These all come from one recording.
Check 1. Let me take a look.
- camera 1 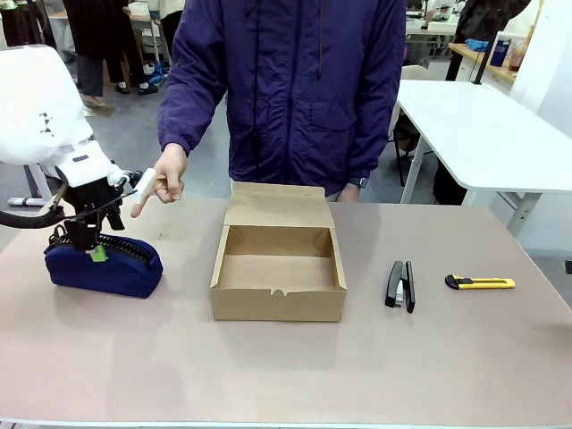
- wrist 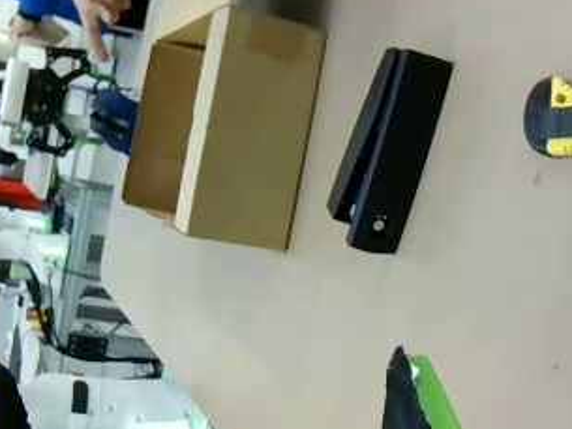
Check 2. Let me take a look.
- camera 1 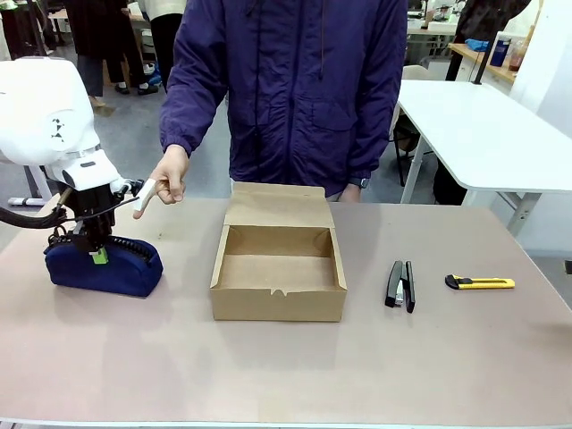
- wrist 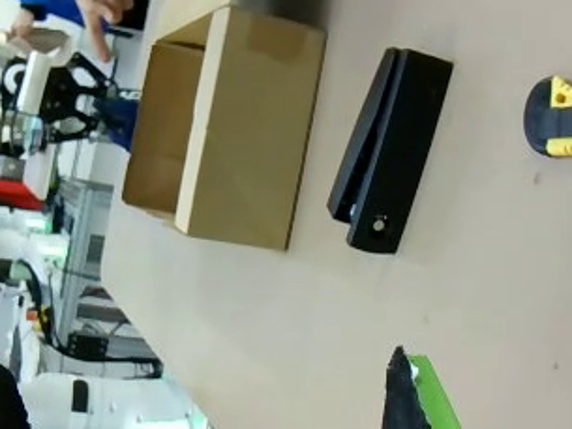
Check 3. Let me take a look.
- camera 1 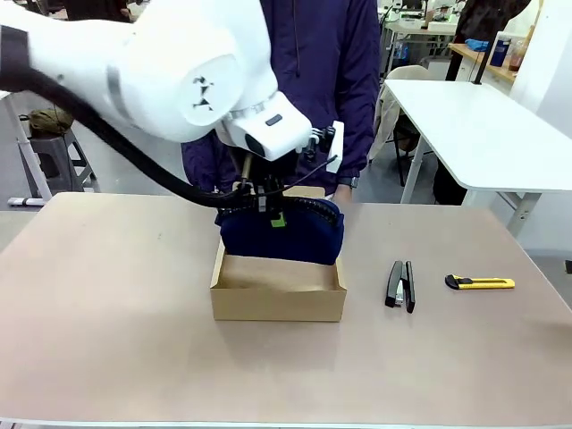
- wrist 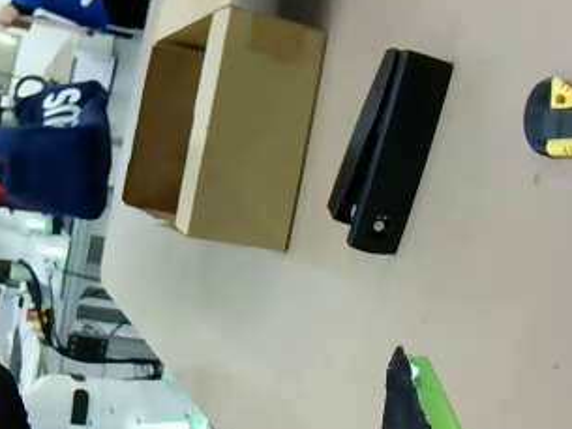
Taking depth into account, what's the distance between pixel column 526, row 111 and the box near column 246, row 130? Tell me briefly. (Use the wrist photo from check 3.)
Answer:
Looks like 0.249 meters.
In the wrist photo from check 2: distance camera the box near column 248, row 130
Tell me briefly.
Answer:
0.521 meters, roughly.
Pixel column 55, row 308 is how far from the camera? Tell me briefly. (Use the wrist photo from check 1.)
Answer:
Close to 2.335 meters.
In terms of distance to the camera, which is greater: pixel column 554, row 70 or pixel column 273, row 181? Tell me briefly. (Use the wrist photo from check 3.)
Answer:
Looks like pixel column 273, row 181.
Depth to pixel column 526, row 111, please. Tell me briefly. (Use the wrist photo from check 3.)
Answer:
Close to 0.321 meters.
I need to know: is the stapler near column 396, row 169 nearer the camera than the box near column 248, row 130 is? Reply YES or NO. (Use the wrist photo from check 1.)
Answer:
YES
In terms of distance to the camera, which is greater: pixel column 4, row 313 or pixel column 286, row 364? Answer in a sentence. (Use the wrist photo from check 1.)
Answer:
Pixel column 4, row 313, it's more distant.
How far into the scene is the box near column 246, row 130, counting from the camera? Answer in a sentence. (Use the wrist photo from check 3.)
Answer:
That's 0.520 meters.
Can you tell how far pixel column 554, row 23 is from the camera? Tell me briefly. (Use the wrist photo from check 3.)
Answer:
About 0.318 meters from the camera.
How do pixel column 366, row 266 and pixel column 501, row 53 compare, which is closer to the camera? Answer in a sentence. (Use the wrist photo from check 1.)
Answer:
Pixel column 501, row 53 sits closer.
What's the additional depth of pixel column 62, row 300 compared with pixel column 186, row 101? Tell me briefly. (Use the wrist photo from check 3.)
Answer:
Around 1.567 meters, I think.
